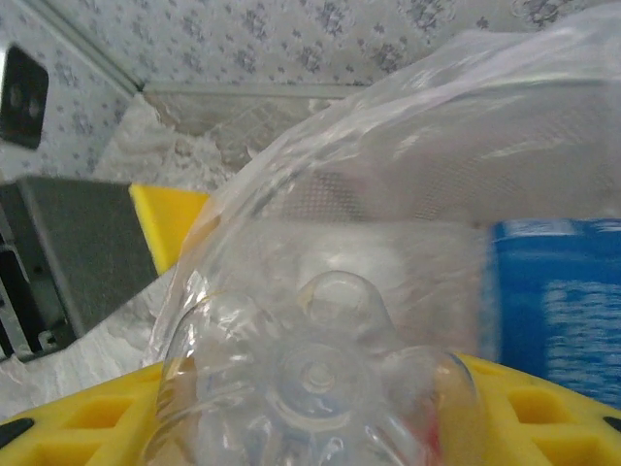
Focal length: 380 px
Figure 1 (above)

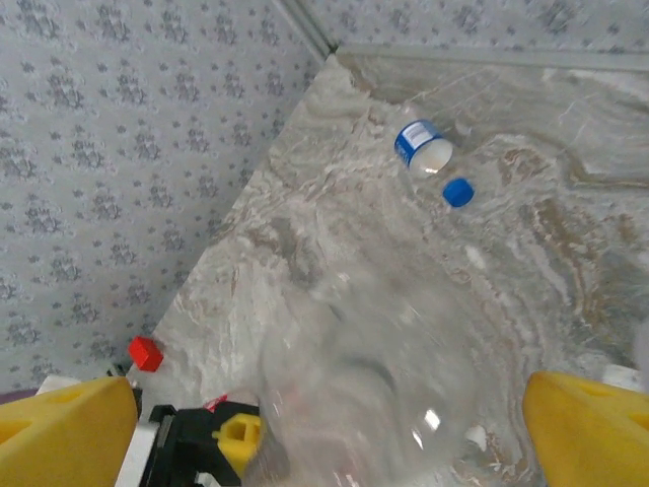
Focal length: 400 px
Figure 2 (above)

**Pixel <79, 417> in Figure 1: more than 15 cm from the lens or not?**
No.

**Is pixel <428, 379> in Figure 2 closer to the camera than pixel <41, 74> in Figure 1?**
No.

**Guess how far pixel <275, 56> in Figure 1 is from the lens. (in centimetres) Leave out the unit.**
56.4

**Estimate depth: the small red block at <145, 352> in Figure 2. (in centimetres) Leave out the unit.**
63.7

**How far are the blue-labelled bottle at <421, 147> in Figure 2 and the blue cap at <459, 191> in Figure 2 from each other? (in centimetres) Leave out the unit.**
6.9

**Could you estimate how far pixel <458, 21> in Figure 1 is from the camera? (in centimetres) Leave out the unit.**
40.8

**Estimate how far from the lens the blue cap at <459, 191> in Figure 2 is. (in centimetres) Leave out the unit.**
43.5

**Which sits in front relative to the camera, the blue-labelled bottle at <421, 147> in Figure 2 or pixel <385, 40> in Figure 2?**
blue-labelled bottle at <421, 147> in Figure 2

